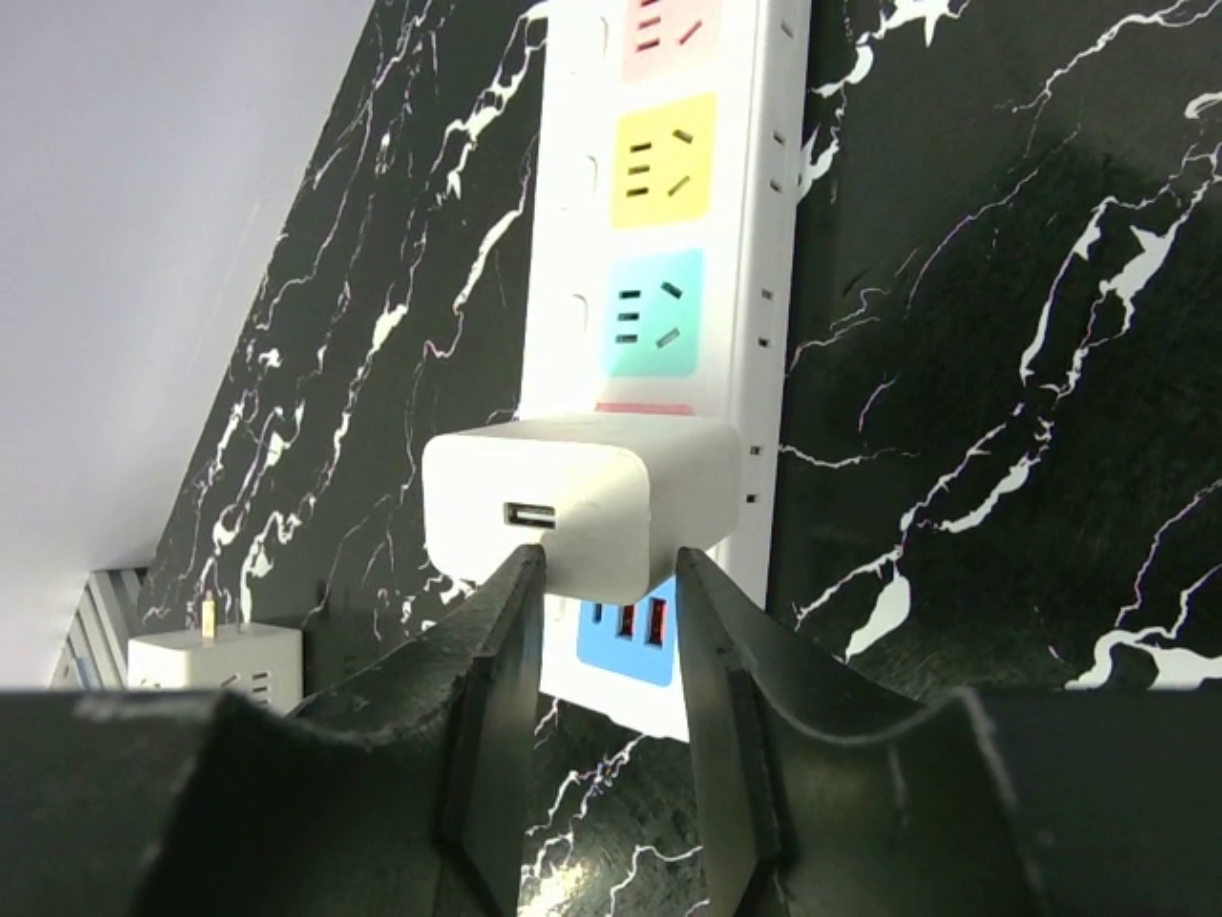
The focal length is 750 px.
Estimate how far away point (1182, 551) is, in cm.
15.8
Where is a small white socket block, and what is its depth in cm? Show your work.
Position in the image: (252, 660)
Opposite edges: (128, 645), (301, 673)
Apparent span = sqrt((301 - 128)^2 + (673 - 645)^2) = 175 px
Actual span ≈ 7.9 cm
Depth = focal length * actual span / apparent span = 750 * 7.9 / 175 = 33.9 cm
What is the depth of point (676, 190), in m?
0.203
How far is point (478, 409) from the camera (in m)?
0.293
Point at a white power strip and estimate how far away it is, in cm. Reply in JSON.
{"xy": [673, 96], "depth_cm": 20.5}
